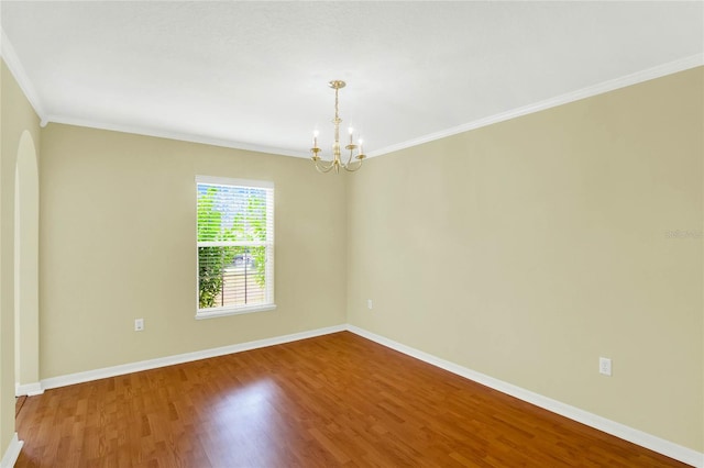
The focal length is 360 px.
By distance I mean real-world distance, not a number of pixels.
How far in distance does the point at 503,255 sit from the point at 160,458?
314cm

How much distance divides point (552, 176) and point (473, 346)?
1.80 metres

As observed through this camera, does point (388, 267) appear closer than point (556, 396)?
No

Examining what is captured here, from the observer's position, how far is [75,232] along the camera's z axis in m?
3.54

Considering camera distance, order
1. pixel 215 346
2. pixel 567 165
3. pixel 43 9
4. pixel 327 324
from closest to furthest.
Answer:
pixel 43 9, pixel 567 165, pixel 215 346, pixel 327 324

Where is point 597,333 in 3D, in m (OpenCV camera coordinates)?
(1.87, 0.76, 2.72)

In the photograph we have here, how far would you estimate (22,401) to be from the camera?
3119 millimetres

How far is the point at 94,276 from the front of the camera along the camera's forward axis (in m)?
3.63

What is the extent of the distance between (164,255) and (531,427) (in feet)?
12.8

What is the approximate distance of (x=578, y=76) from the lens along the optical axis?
2555 millimetres

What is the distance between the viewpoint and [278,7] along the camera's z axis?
1764mm

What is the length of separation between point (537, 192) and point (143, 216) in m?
3.96

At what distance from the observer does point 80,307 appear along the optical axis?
3.57m

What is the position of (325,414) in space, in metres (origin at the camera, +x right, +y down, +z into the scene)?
(-0.22, 1.48, 2.93)

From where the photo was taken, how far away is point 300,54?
2230 millimetres

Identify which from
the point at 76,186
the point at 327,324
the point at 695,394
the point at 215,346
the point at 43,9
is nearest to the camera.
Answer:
the point at 43,9

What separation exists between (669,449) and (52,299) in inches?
203

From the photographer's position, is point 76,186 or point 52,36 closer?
point 52,36

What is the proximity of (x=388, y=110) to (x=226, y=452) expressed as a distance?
2.98m

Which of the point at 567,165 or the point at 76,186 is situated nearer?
the point at 567,165

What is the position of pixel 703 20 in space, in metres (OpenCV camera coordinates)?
(1.84, -1.12, 1.88)

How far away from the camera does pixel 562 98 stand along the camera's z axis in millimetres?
2898

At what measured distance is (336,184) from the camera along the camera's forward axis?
5.36m
